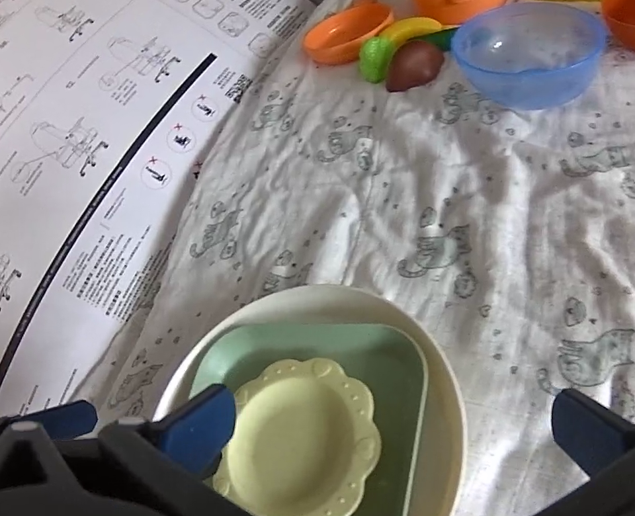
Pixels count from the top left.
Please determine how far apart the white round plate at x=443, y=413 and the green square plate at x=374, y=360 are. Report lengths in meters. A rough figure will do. 0.05
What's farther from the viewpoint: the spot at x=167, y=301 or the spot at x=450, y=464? spot at x=167, y=301
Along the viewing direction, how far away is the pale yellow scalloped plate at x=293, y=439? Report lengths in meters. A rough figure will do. 0.24
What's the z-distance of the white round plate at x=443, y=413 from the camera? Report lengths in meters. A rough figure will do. 0.20
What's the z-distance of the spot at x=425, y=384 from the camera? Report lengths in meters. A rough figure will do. 0.21
